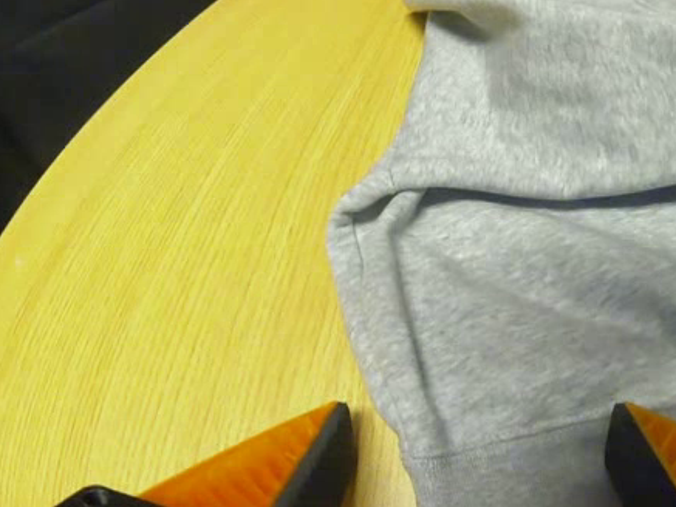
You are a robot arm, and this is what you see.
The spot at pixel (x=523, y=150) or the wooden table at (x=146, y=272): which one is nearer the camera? spot at pixel (x=523, y=150)
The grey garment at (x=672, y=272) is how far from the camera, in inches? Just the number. 6
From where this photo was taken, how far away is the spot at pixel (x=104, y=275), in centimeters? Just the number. 23
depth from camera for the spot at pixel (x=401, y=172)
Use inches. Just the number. 8
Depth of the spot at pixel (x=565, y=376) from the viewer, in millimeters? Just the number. 140
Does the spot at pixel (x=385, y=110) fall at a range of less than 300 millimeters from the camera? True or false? True.
